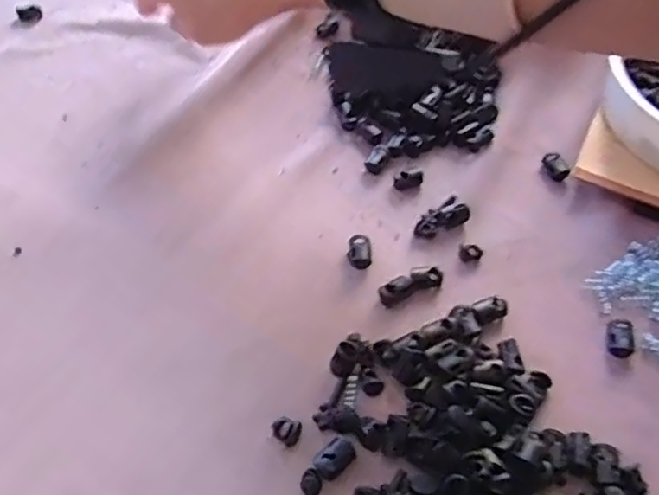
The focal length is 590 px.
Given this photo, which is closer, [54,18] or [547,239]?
[547,239]

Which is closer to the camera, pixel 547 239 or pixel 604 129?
pixel 547 239

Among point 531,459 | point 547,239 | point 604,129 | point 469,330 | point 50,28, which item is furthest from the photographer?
point 50,28

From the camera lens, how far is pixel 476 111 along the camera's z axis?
426 millimetres

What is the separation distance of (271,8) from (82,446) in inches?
10.29

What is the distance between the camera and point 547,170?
0.409m

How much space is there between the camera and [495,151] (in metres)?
0.418

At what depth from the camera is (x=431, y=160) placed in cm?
41.8

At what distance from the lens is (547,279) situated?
1.176ft

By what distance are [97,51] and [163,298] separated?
25.9 centimetres

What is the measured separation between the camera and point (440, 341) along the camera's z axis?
32.6cm

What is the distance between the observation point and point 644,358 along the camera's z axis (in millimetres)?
328

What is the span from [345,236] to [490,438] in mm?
149

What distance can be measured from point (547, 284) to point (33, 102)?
39.2 cm

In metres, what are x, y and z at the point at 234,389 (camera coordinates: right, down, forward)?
(-0.051, 0.076, 0.320)

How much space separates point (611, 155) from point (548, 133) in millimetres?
44

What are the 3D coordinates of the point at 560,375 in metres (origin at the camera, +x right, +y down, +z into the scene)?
(0.126, 0.070, 0.324)

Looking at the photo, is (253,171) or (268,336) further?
(253,171)

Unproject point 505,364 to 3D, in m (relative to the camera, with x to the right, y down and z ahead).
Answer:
(0.094, 0.062, 0.316)

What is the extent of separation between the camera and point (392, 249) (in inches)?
14.60

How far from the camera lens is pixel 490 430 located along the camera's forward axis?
0.963ft

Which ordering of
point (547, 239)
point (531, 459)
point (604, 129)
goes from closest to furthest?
point (531, 459) → point (547, 239) → point (604, 129)

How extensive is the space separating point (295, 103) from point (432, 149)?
111 millimetres
